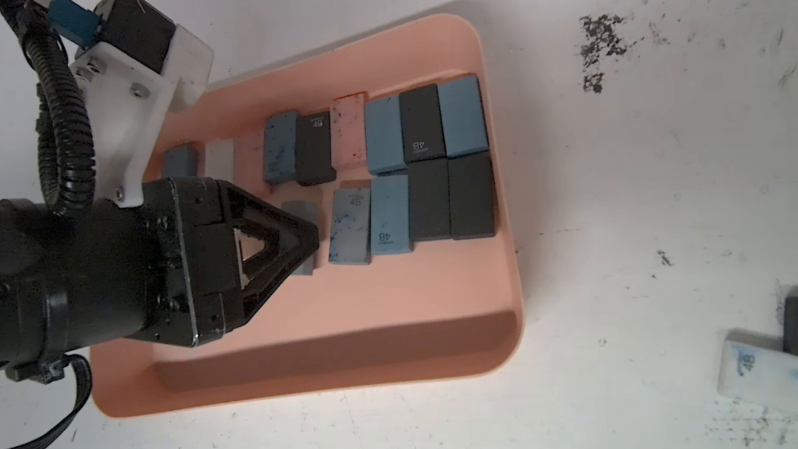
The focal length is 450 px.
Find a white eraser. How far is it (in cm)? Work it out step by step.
Position in the image: (774, 379)
Edge pixels: (774, 406), (786, 353)
Size in the image = √((786 - 774)² + (406 - 353)²) = 54 px
Actual size ≈ 2.4 cm
Distance = focal length · actual size / size in the image = 450 · 2.4 / 54 = 20.0 cm
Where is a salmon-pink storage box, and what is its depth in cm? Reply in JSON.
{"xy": [422, 316], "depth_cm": 26.5}
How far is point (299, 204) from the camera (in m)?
0.291
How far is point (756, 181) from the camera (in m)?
0.229
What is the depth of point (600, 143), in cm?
25.5
